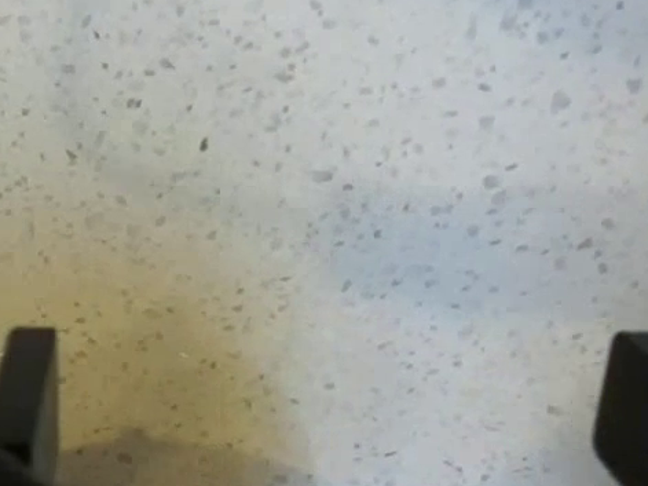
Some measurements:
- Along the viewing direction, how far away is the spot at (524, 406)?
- 34.4 cm.
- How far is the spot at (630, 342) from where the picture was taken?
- 16.4 cm.
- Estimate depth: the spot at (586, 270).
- 32.8 cm.
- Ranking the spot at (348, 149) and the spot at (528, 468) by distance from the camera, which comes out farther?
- The spot at (528, 468).
